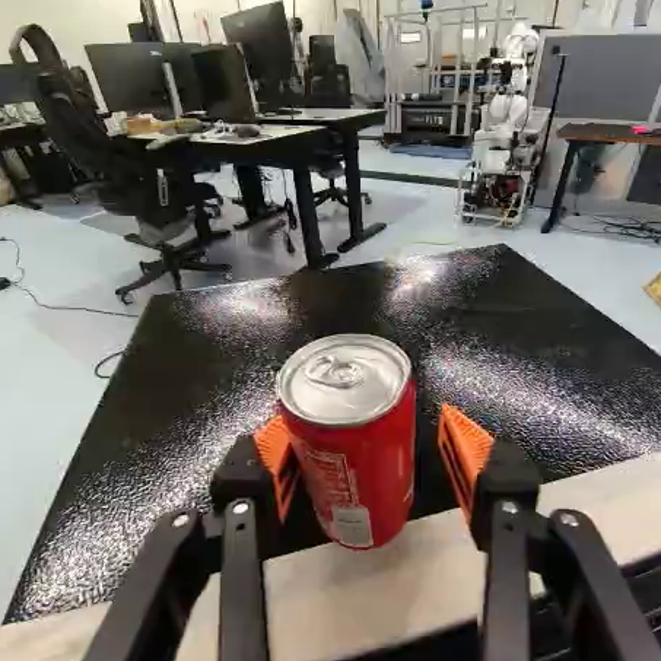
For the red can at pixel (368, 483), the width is 5.3 cm.
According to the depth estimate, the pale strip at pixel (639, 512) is 19.6 cm from the camera.
